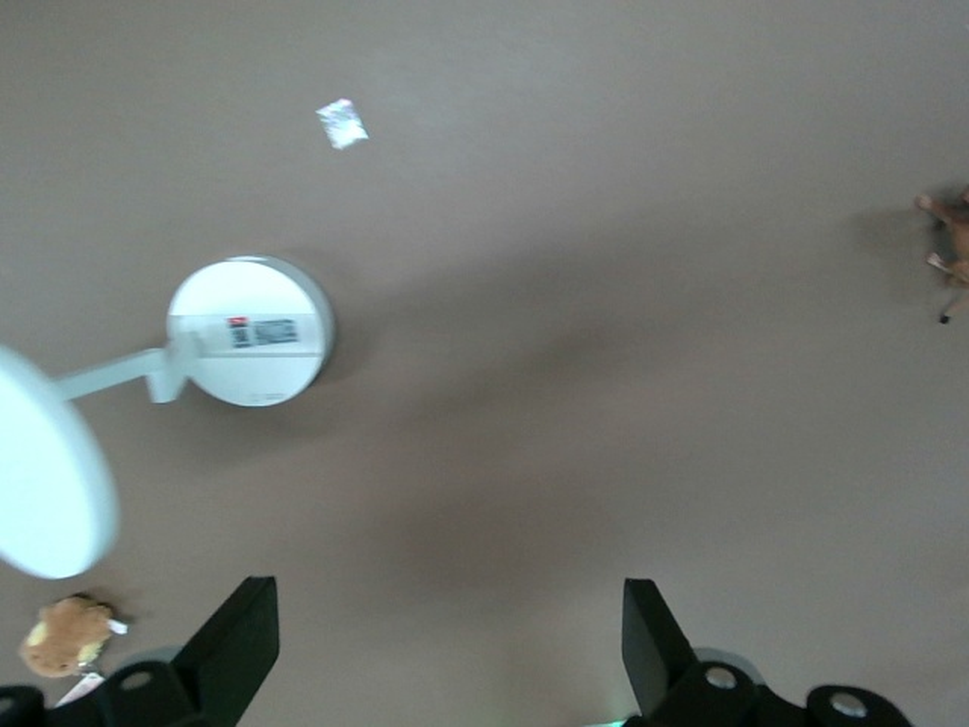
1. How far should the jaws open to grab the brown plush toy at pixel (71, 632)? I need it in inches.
2.4
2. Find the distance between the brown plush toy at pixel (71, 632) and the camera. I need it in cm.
55.2
